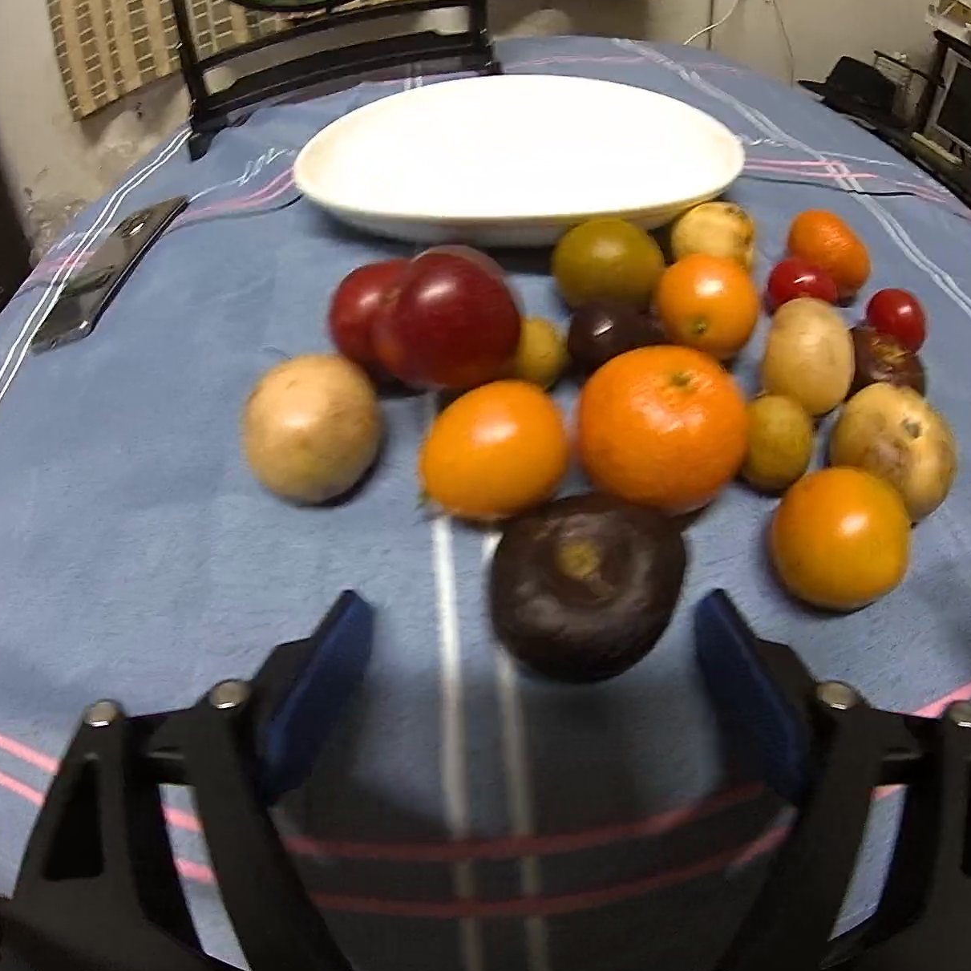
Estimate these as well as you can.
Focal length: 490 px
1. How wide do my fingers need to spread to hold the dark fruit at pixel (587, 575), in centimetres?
4.1
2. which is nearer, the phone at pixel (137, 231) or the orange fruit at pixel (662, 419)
orange fruit
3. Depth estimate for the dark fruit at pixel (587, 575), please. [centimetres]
10.3
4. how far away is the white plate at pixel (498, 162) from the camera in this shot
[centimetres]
25.5
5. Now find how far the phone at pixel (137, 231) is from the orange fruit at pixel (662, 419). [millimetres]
386
